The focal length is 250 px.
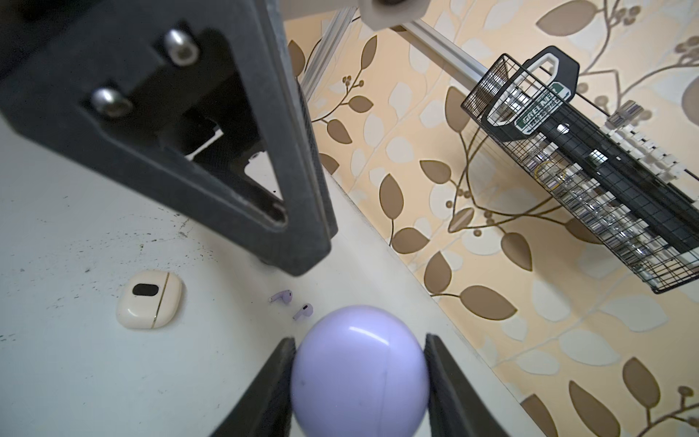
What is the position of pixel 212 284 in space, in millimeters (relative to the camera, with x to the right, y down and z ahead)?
(-178, 83, 298)

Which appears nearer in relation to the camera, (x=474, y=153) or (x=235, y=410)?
(x=235, y=410)

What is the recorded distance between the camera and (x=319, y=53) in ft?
2.434

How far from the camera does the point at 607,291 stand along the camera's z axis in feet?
1.525

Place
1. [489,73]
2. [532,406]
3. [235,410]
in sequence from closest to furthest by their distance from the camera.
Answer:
1. [235,410]
2. [489,73]
3. [532,406]

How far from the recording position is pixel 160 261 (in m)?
0.280

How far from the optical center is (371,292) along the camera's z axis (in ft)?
1.554

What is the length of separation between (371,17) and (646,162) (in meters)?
0.414

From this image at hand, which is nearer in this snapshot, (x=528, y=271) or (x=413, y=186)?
(x=528, y=271)

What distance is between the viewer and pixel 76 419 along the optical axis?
0.175 m

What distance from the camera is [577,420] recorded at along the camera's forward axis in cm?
49.9

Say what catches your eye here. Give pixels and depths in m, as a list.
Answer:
- closed lilac charging case (359, 374): 0.080 m

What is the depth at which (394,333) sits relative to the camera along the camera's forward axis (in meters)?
0.087

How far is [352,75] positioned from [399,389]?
30.30 inches

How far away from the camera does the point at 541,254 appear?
51.3cm

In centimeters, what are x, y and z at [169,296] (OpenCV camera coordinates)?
(-18.8, 7.9, 24.3)

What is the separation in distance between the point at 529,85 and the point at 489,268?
36.2 cm

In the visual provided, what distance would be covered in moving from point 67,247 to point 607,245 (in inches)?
25.15
